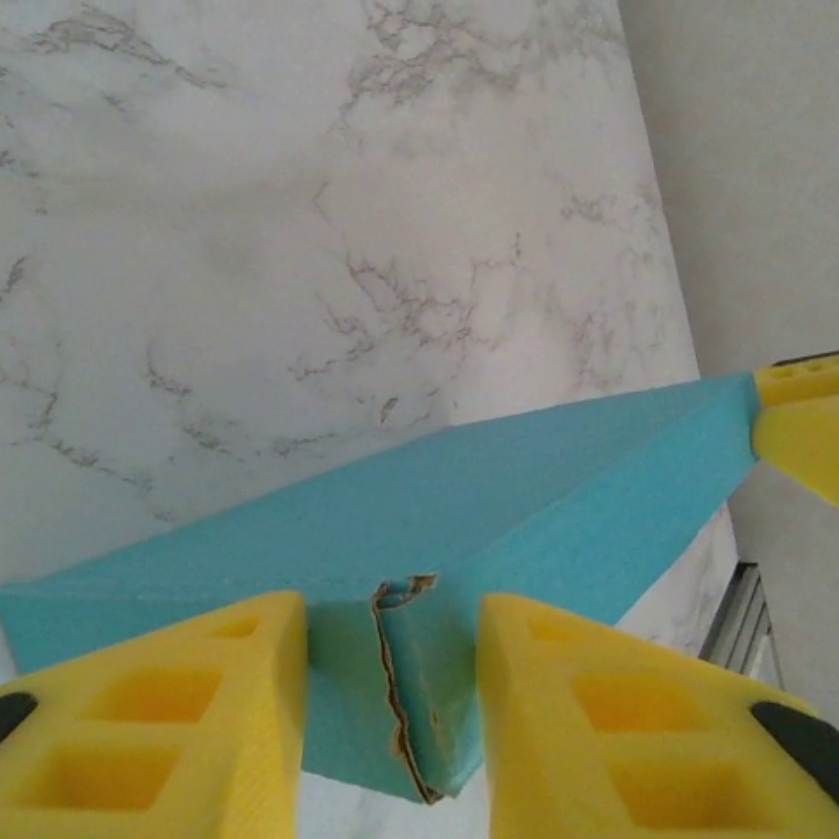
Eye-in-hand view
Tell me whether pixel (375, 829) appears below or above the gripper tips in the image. Below.
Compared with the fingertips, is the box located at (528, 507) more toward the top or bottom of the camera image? Top.
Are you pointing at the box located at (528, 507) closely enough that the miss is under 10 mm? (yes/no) no
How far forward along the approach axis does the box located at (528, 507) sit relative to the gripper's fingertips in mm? Approximately 30 mm.
